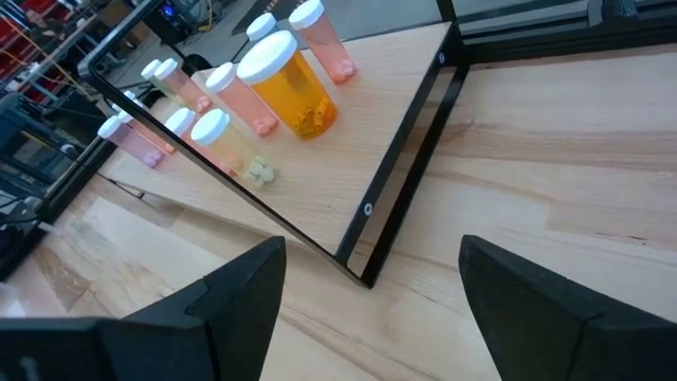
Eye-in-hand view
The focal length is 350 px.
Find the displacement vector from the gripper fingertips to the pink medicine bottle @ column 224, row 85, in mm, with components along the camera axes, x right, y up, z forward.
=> (-86, 89, 127)
